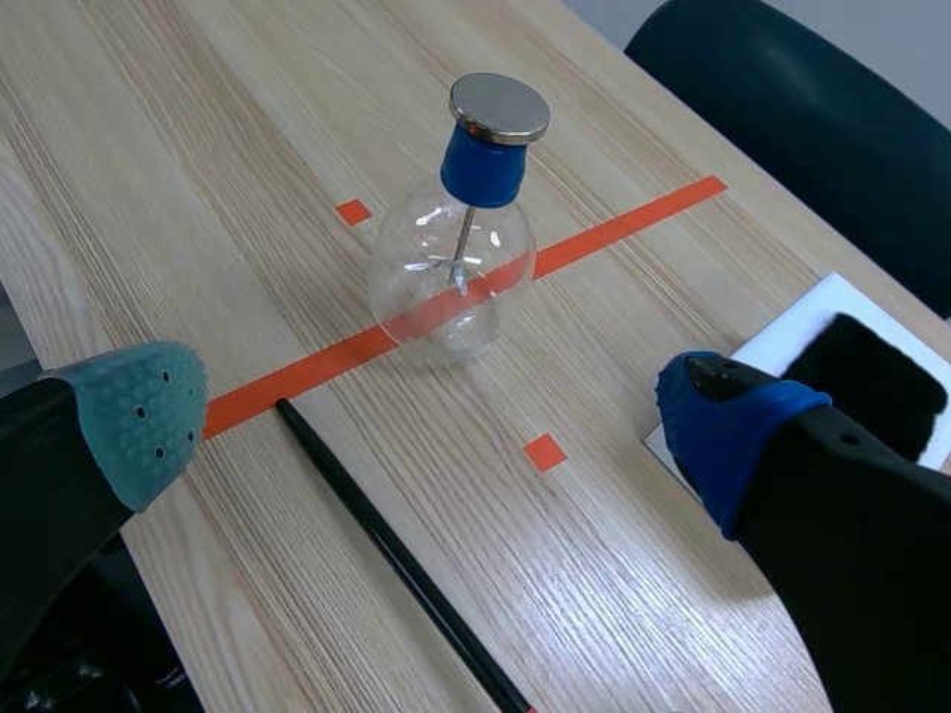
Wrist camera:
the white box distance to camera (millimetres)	324
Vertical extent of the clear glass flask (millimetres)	155
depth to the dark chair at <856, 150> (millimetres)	567
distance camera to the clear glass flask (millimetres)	299
